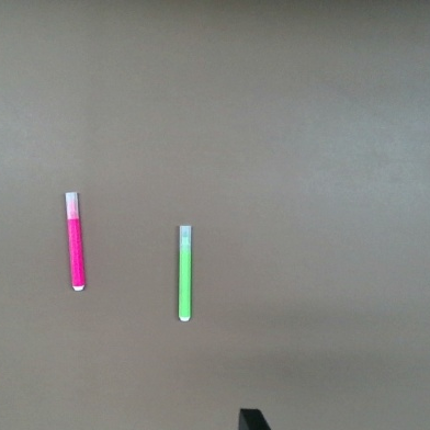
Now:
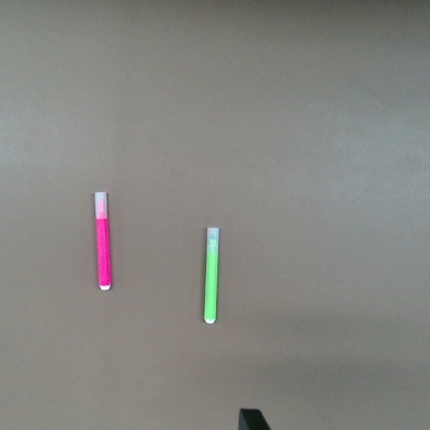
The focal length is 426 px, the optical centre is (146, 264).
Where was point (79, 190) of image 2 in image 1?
[50, 190]
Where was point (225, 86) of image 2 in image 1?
[193, 83]
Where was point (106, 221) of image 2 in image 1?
[78, 221]
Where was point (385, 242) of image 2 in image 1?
[355, 236]
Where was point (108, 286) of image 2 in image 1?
[81, 287]
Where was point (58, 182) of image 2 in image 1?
[28, 183]
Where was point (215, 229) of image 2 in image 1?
[187, 227]
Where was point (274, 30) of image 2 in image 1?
[241, 27]
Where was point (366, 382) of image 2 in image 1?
[341, 374]
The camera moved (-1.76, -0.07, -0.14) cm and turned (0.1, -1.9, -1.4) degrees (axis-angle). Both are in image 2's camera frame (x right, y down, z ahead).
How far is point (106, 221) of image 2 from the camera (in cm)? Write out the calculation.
Same point in image 1: (78, 221)
Lens distortion: small
Corrected for the turn = (78, 221) rotated by (-0.1, 1.9, 1.4) degrees = (93, 220)
Shift in x = 93 - 106 = -13 px
Pixels from centre = 93 - 146 = -53 px
Depth = (focal length * move right - pixels from centre * move ahead) / shift = (426 * (-1.76) - (-53) * (-0.14)) / (-13) = (-749.76 - 7.42) / (-13) = -757.18 / (-13) = 58.2 cm
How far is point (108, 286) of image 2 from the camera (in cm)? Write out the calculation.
Same point in image 1: (81, 287)
Lens distortion: small
Corrected for the turn = (81, 287) rotated by (-0.1, 1.9, 1.4) degrees = (95, 286)
Shift in x = 95 - 108 = -13 px
Pixels from centre = 95 - 146 = -51 px
Depth = (focal length * move right - pixels from centre * move ahead) / shift = (426 * (-1.76) - (-51) * (-0.14)) / (-13) = (-749.76 - 7.14) / (-13) = -756.9 / (-13) = 58.2 cm
